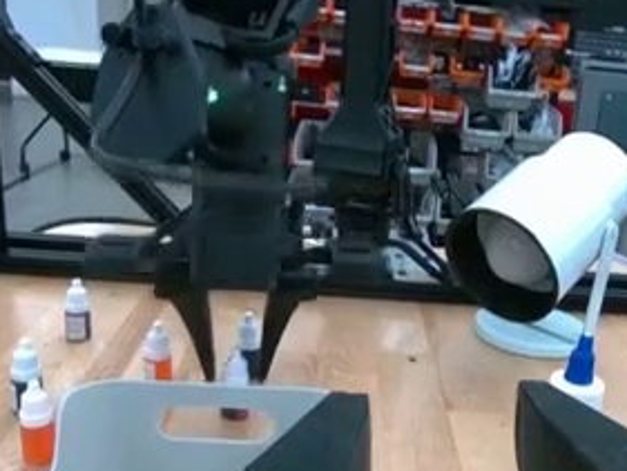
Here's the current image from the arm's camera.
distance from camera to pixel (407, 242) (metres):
0.736
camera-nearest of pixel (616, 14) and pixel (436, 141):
pixel (436, 141)
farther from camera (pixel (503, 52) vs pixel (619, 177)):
pixel (503, 52)
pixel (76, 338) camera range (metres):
0.574
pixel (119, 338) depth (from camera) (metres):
0.586
